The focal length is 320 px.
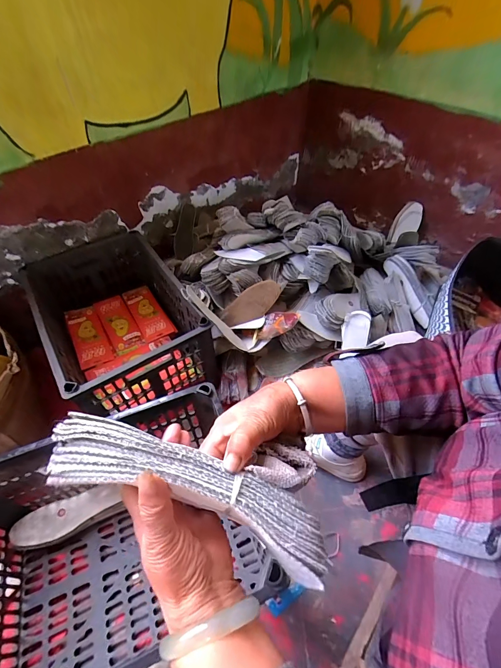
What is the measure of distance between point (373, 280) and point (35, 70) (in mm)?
974

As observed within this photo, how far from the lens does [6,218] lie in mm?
800

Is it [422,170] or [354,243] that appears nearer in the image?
[354,243]

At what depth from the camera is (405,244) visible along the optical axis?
938mm

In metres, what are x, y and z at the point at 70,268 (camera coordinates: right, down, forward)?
(-0.560, -0.205, 0.980)

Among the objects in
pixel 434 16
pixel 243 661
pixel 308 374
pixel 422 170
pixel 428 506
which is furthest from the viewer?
pixel 422 170

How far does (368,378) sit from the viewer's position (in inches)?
12.82

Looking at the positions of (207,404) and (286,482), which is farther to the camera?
(207,404)

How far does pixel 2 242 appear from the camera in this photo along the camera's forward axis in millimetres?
824

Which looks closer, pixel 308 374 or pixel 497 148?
pixel 308 374

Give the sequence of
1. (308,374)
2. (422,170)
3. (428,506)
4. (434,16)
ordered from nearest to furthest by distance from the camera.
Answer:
1. (428,506)
2. (308,374)
3. (434,16)
4. (422,170)

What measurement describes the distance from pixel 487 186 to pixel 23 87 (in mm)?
1295

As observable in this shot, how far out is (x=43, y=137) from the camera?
0.767m

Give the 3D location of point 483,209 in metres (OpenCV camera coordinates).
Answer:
(0.780, -0.419, 1.057)

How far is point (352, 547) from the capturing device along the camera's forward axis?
0.678m

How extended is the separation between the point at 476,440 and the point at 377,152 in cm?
127.5

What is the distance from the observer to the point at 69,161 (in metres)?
0.842

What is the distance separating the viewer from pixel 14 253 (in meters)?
0.858

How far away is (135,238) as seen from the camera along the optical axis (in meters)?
0.982

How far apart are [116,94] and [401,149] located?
1006 mm

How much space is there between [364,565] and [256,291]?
2.188 feet

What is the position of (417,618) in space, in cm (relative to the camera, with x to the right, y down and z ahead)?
(11.2, 19.1, 21.2)

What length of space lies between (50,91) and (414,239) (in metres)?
1.000
